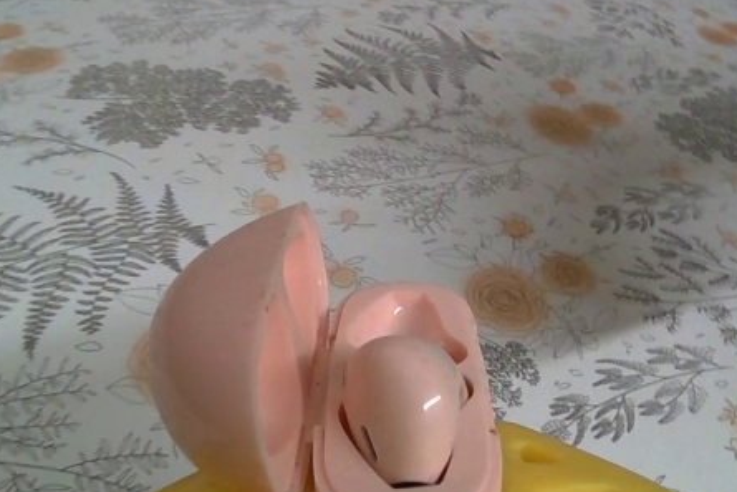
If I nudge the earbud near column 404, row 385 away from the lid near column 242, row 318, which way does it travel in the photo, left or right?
right
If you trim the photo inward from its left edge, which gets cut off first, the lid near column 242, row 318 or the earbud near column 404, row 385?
the lid
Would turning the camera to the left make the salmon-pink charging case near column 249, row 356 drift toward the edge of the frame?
no
